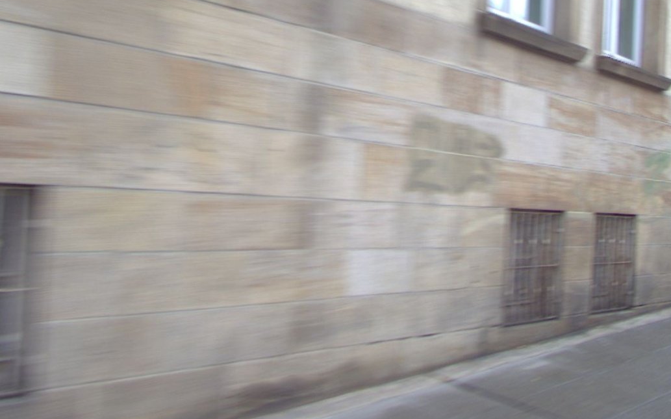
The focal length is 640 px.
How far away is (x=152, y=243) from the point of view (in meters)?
3.34

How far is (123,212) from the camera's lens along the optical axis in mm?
3214

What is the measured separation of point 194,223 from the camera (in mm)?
3487

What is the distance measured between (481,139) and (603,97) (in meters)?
1.93

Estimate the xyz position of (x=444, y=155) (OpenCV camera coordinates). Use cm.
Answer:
(80, -38, 476)

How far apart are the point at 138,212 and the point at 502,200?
3064 mm

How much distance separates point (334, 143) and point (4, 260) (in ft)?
6.48

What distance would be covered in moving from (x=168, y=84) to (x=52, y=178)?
0.74 metres

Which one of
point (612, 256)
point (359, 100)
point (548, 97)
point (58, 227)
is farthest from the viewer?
point (612, 256)

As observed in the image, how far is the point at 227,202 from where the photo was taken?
3.62 meters

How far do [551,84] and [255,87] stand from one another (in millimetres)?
3091

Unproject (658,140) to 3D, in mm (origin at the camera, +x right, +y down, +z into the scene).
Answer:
(3480, -719, 6986)

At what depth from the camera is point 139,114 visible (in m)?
3.24

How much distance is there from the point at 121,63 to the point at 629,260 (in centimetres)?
566

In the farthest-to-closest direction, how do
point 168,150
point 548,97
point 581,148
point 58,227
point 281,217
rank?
point 581,148 → point 548,97 → point 281,217 → point 168,150 → point 58,227

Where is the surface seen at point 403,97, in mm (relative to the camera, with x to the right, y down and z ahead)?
(466, -750, 4479)

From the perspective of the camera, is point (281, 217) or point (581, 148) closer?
point (281, 217)

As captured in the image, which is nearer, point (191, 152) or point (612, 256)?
point (191, 152)

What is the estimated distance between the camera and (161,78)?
332 cm

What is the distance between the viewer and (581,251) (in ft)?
19.7

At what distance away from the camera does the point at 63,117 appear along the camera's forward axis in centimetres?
301

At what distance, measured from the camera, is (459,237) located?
4891 mm
